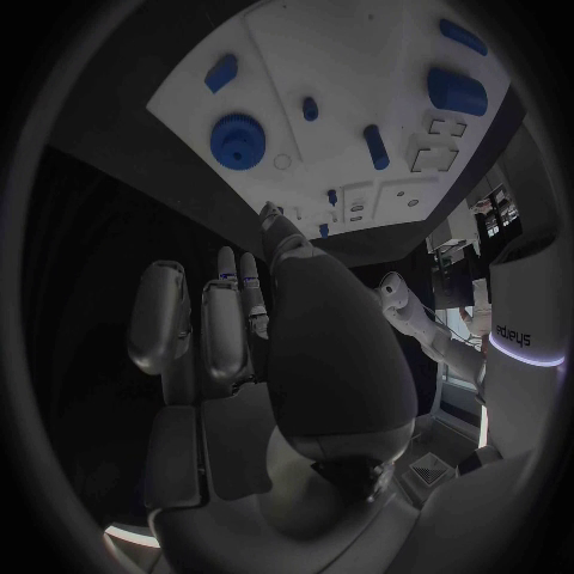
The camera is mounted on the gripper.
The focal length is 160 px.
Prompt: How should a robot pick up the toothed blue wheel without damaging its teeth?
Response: Grip it gently and evenly from opposite sides, or by its raised center, and lift it straight up.

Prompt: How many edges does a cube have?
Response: A cube has 12 edges.

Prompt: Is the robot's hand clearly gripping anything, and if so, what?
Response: No, the hand isn't clearly gripping anything, though one fingertip reaches to the edge of the white board.

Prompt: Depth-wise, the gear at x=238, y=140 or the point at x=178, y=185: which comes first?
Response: The gear at x=238, y=140.

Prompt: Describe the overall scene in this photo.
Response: A wide-angle, dim view shows a gray robotic hand in front of a white board with several blue parts on it, including a toothed wheel and some cylinders. A white robot arm with a glowing ring is on the right. The surroundings are mostly dark, with some equipment visible in the background.

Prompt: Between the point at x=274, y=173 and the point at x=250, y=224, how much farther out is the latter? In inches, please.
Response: 4.9 in.

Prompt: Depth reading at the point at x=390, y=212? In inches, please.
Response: 10.9 in.

